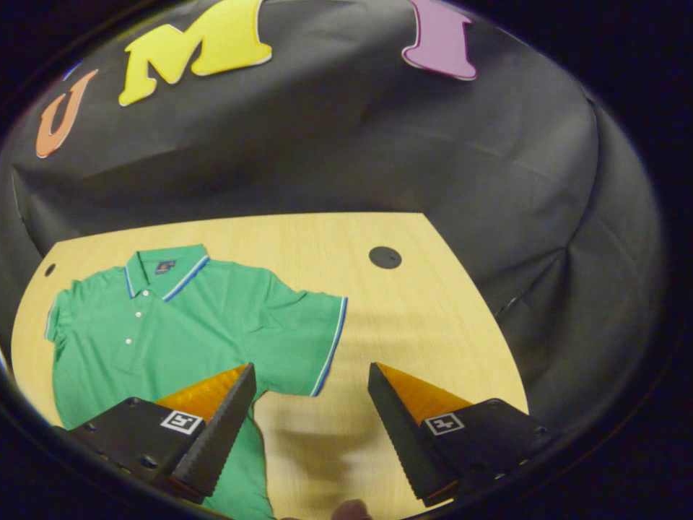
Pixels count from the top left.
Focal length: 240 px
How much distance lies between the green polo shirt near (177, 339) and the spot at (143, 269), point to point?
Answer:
190 millimetres
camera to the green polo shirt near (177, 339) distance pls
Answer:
205 millimetres
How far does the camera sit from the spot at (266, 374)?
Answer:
205 millimetres
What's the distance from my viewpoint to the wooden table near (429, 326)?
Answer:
274 millimetres
